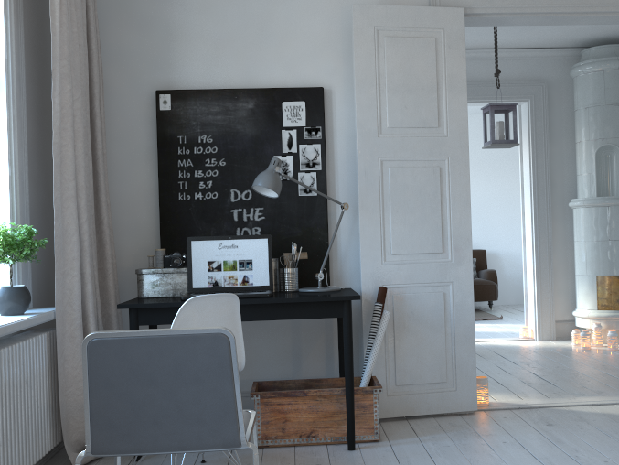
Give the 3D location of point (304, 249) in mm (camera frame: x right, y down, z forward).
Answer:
(-30, 97, 4636)

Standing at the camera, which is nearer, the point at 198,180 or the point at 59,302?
the point at 59,302

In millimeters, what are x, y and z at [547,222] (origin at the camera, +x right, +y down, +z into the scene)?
(2294, -93, 7721)

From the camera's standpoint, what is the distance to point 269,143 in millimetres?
4639

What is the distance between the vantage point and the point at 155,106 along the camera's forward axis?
469cm

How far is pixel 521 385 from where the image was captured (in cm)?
544

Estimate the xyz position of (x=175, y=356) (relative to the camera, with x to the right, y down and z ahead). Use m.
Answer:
(-0.38, 0.35, 2.29)

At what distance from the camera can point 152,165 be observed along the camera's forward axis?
4681 mm

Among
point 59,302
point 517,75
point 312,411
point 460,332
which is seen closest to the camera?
point 59,302

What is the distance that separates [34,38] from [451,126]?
2.28m

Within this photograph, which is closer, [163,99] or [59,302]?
[59,302]

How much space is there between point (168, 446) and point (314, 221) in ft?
7.95

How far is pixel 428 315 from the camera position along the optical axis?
459 cm

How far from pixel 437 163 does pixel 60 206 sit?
206 centimetres

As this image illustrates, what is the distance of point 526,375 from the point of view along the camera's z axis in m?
5.83

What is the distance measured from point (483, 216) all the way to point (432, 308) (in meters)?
7.44

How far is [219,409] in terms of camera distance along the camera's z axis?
7.66 ft

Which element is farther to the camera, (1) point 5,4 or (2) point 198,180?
(2) point 198,180

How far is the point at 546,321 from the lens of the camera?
771cm

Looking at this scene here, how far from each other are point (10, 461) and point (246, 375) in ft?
5.40

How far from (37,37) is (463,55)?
2.32 meters

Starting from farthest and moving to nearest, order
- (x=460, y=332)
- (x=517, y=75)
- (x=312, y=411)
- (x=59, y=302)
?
(x=517, y=75) > (x=460, y=332) > (x=312, y=411) > (x=59, y=302)

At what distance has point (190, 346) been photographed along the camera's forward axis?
2.29 meters
